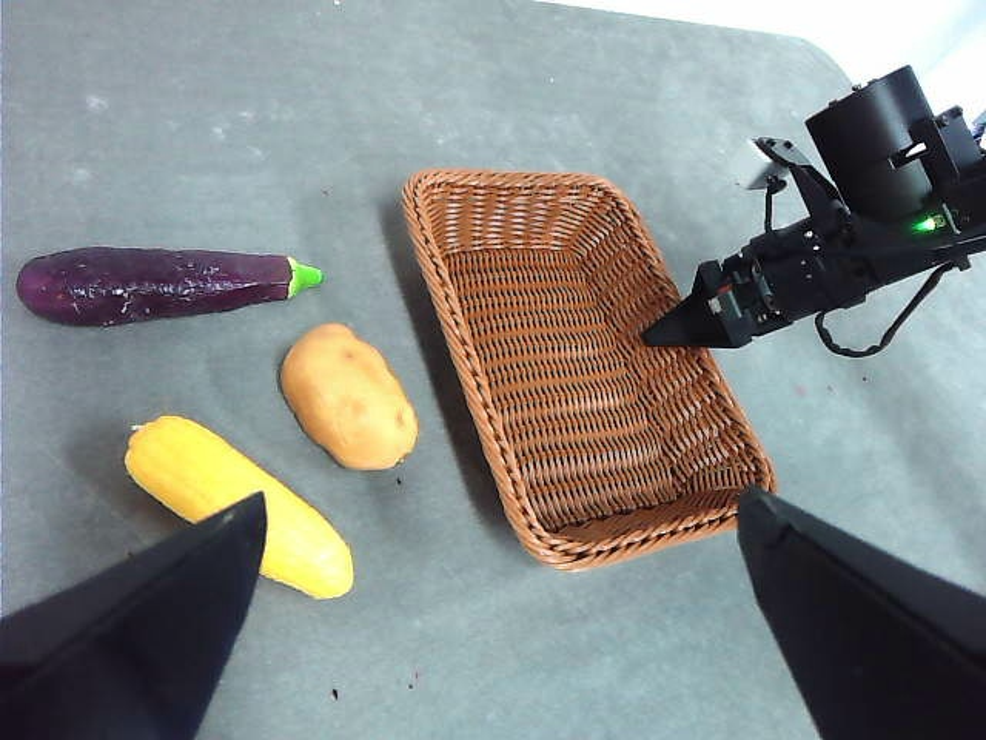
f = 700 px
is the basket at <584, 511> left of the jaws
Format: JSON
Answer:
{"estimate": false}
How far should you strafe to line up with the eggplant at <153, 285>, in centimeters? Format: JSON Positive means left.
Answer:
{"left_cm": 20.4}
